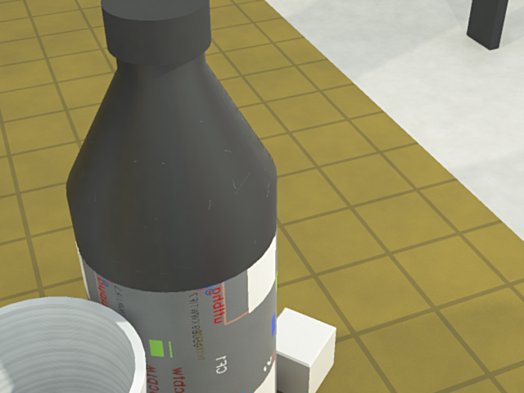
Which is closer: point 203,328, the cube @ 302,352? In the depth comparison of point 203,328 and the cube @ 302,352, the closer one is point 203,328.
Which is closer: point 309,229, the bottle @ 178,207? In the depth comparison of point 309,229 and the bottle @ 178,207, the closer one is the bottle @ 178,207.
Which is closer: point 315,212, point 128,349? In the depth comparison of point 315,212 and point 128,349, the closer one is point 128,349.
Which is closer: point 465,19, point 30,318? In the depth comparison of point 465,19 and point 30,318, the closer one is point 30,318.
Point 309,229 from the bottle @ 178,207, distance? distance from point 309,229 to the bottle @ 178,207 is roughly 22.9 cm
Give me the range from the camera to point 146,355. The camera is separated from point 146,355 by 24.3 cm.
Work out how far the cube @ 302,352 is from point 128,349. As the crow flies, the cube @ 302,352 to point 128,349 is 11.4 cm.
